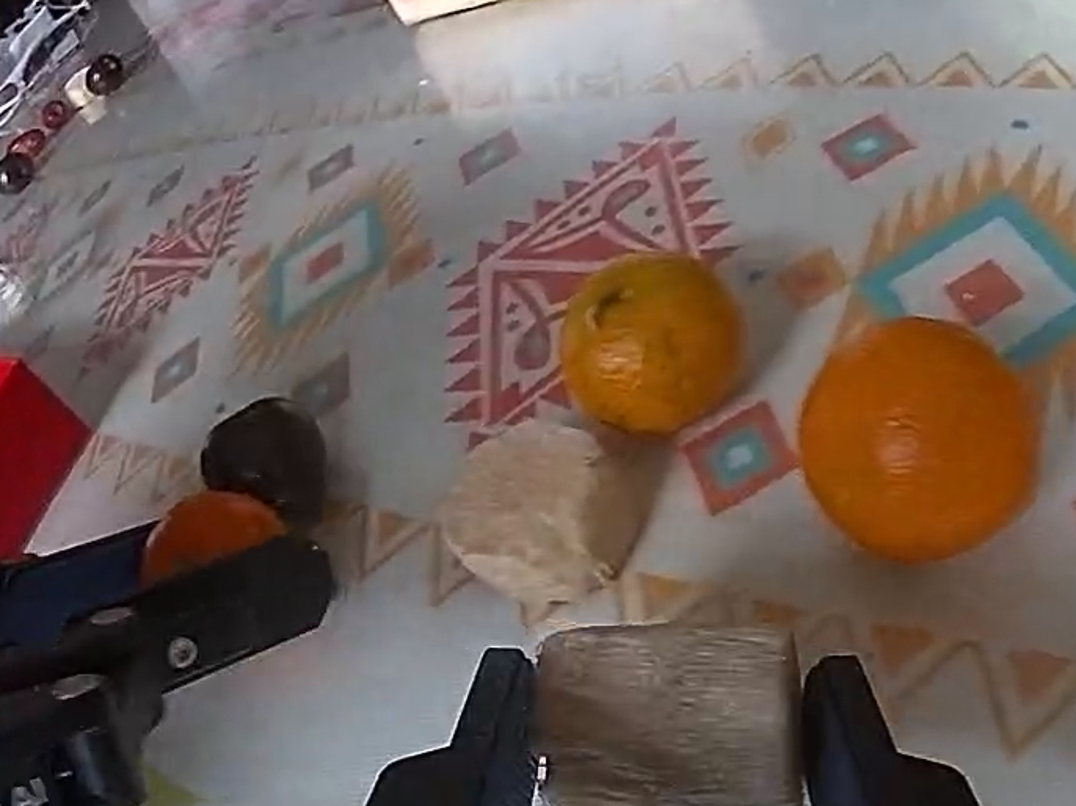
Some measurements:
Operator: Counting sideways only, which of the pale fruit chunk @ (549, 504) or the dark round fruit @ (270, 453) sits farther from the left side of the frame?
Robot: the pale fruit chunk
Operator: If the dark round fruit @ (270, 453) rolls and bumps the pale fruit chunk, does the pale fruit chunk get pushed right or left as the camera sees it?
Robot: right
